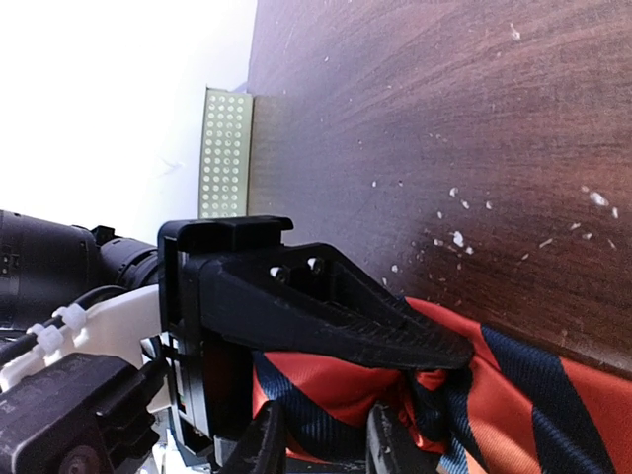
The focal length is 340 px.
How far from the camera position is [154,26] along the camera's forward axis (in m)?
0.602

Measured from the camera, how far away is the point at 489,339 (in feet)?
0.274

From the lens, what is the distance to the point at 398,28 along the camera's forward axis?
129mm

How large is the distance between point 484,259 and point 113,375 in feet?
0.347

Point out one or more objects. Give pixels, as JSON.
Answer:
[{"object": "tie", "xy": [553, 416]}]

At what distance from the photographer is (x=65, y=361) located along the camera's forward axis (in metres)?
0.065

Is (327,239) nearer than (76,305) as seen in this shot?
No

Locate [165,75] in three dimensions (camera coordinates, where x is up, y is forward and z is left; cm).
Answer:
(35.7, 63.7, 34.8)

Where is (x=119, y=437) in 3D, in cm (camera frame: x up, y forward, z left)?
(-5.1, 6.3, 5.1)

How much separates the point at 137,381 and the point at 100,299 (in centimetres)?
3.9

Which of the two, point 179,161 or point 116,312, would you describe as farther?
point 179,161

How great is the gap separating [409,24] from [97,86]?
753mm

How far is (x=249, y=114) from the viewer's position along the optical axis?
52.5 centimetres

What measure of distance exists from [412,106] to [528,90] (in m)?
0.056

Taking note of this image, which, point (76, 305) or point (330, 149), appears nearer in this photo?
point (76, 305)

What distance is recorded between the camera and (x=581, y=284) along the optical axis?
6.0 cm

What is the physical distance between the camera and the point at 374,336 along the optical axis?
8.6 centimetres

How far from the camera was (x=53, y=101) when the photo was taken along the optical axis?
0.550 meters
